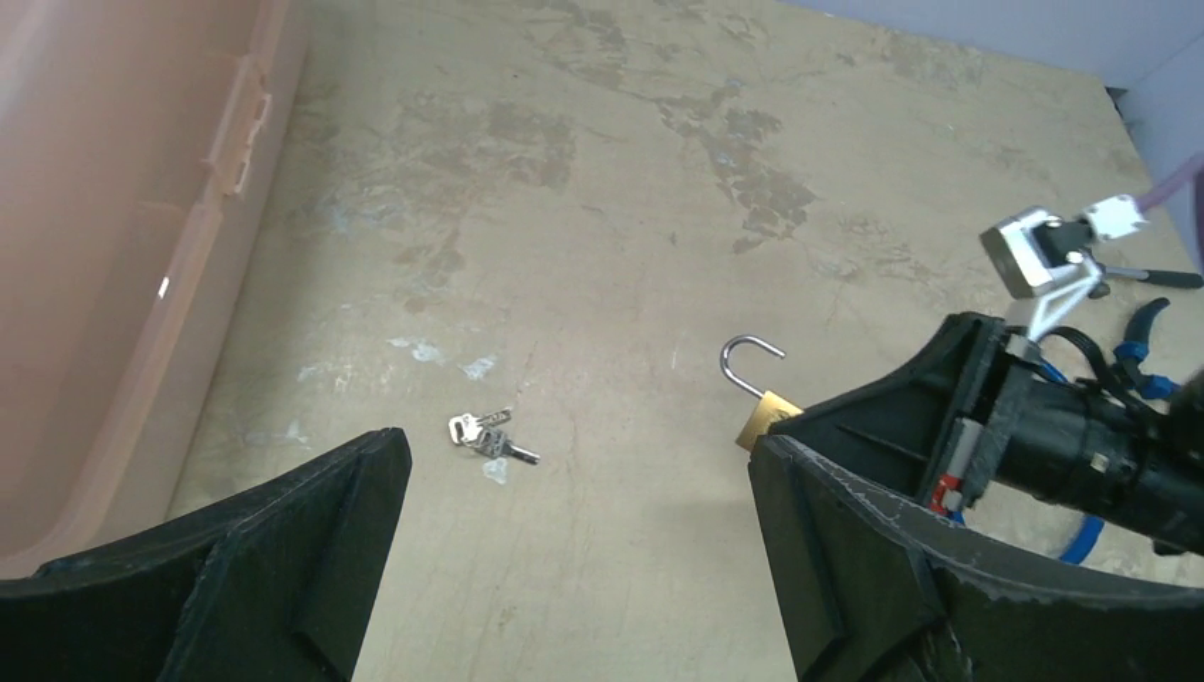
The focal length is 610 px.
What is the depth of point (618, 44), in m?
0.57
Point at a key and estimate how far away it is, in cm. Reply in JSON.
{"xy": [494, 446], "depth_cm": 39.2}
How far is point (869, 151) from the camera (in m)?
0.61
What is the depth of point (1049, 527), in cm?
48.2
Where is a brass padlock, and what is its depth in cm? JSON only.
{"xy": [775, 408], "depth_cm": 34.6}
